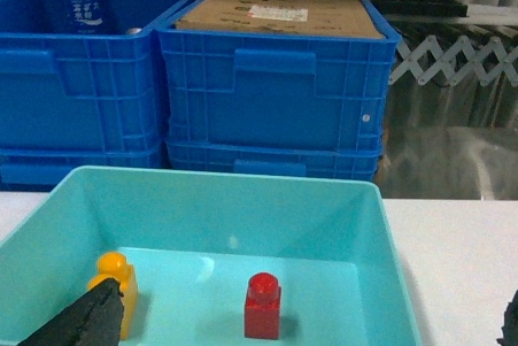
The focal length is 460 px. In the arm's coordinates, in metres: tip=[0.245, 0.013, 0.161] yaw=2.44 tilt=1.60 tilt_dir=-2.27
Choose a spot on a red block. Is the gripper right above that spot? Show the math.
Red block: pixel (264, 306)
Spot straight below the gripper: below the picture
Offset right in the picture ≈ -0.020 m
Offset up in the picture ≈ 0.219 m
Picture right, in the arm's axes = (cos(yaw), sin(yaw)) = (cos(2.44), sin(2.44)) = (-0.764, 0.645)
Picture up, in the arm's axes = (-sin(yaw), cos(yaw)) = (-0.645, -0.764)
Move = offset right × picture right + offset up × picture up = -0.020 × (-0.764, 0.645) + 0.219 × (-0.645, -0.764) = (-0.126, -0.180) m
Target = tip + move = (0.245, 0.013) + (-0.126, -0.180) = (0.119, -0.167) m
Distance to move = √((-0.126)² + (-0.180)²) = 0.220 m
Lined up (within 0.02 m)? 0.220 ≥ 0.02, so no
